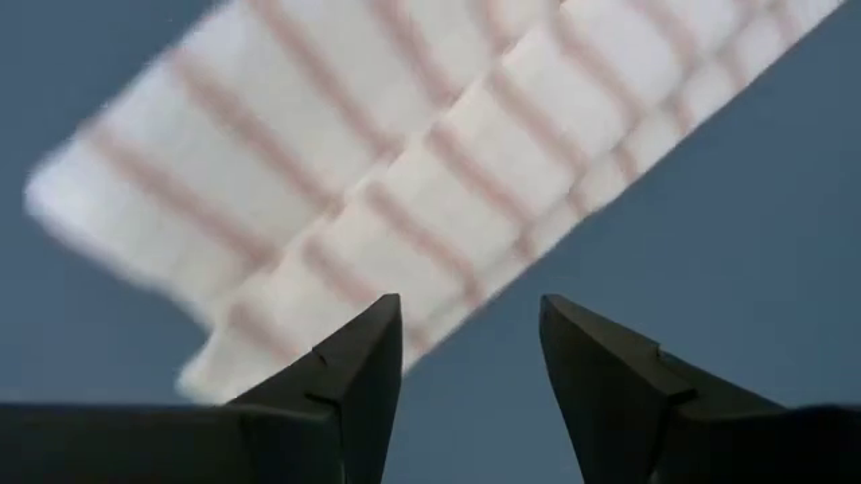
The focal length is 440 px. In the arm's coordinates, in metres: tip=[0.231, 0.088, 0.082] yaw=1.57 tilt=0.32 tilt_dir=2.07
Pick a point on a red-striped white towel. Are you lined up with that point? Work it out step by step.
Red-striped white towel: pixel (363, 148)
Where the gripper would land: (414, 263)
Gap right in the image ≈ -0.018 m
Gap up in the image ≈ 0.044 m
Image right, in the arm's axes = (cos(yaw), sin(yaw)) = (cos(1.57), sin(1.57)) = (0.001, 1.000)
Image up, in the arm's axes = (-sin(yaw), cos(yaw)) = (-1.000, 0.001)
Move = gap right · image right + gap up · image up = -0.018 · (0.001, 1.000) + 0.044 · (-1.000, 0.001) = (-0.044, -0.018) m
New position = tip + move = (0.231, 0.088) + (-0.044, -0.018) = (0.187, 0.070) m
Length of the move = √((-0.044)² + (-0.018)²) = 0.048 m
Lined up (within 0.02 m)? 0.048 ≥ 0.02, so no
